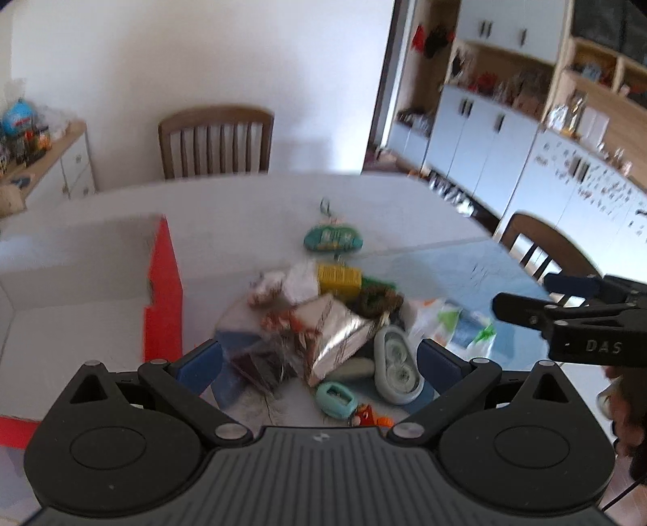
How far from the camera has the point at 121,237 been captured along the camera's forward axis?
25.6cm

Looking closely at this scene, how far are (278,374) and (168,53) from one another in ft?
3.643

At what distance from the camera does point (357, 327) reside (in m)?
0.308

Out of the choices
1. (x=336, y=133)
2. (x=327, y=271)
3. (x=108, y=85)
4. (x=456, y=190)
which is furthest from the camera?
(x=456, y=190)

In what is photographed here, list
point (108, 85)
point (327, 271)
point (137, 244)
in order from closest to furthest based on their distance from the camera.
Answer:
point (137, 244)
point (327, 271)
point (108, 85)

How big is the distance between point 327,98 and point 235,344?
117.5 cm

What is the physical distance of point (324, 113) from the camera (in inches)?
46.97

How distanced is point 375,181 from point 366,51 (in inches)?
32.51

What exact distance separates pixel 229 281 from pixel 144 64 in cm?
97.9

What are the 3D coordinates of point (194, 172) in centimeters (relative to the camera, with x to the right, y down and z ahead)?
(-50.2, -38.7, 107.0)

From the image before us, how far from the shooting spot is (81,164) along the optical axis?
77.4cm

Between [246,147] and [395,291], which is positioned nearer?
[395,291]

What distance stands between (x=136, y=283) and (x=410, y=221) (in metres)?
0.484

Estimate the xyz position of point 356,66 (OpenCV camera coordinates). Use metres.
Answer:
(0.151, -0.887, 1.082)

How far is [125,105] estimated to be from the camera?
809 millimetres

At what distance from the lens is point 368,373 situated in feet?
0.958

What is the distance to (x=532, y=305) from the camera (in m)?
0.182

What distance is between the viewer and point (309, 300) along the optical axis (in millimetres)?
323

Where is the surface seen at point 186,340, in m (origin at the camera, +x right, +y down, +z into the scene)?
(-0.149, 0.075, 0.302)

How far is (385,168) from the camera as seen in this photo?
267.2cm

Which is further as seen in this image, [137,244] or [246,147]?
[246,147]

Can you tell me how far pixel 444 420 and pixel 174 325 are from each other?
0.273 metres

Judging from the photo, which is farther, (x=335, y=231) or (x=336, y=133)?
(x=336, y=133)
